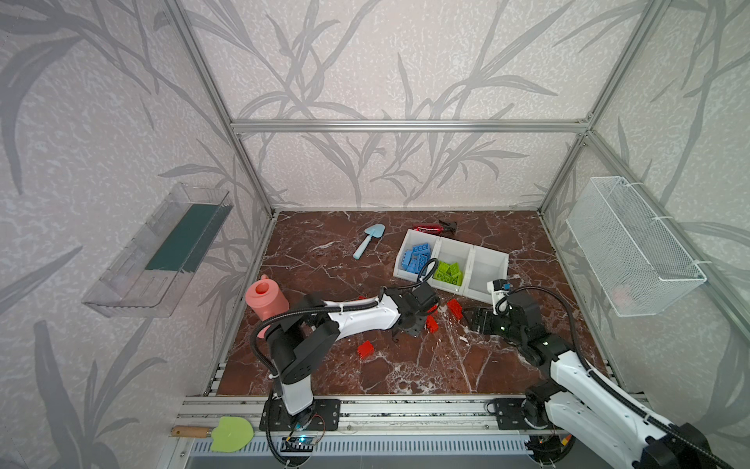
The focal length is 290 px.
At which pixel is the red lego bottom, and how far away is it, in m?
(366, 349), 0.840 m
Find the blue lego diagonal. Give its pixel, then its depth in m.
(406, 258), 1.042 m
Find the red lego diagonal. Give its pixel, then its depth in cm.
(454, 306), 92.8 cm
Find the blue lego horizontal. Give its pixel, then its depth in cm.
(425, 248), 104.3 cm
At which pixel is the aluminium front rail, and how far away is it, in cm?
(377, 414), 76.4 cm
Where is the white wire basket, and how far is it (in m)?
(622, 264), 0.815 m
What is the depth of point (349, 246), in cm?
110.8
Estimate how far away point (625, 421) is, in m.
0.452
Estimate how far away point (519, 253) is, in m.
1.089
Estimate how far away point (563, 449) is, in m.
0.704
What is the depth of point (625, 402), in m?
0.471
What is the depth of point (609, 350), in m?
0.906
